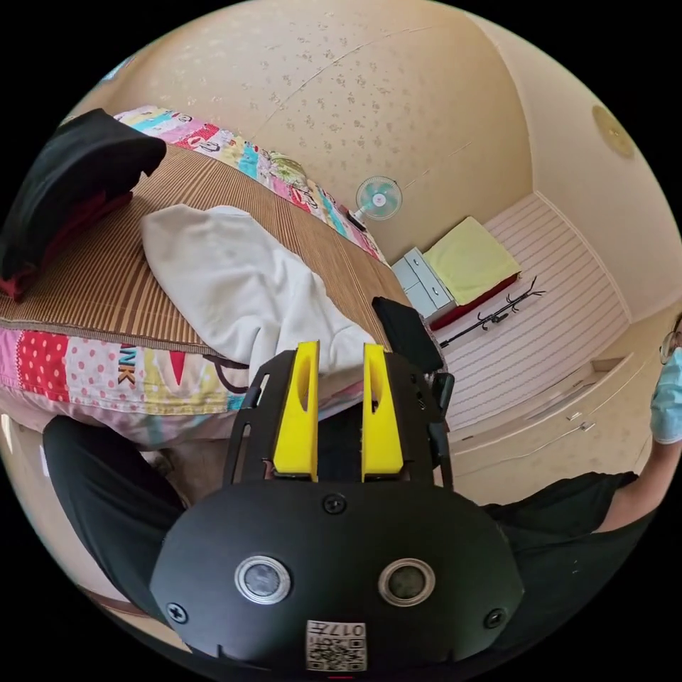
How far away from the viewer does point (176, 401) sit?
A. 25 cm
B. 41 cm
A
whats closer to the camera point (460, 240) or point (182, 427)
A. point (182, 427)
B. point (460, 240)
A
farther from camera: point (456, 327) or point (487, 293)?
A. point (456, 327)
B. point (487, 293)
A
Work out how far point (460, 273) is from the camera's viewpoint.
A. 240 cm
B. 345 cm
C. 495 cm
A
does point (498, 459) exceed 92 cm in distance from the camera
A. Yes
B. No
A
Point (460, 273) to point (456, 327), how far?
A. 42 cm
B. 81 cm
B
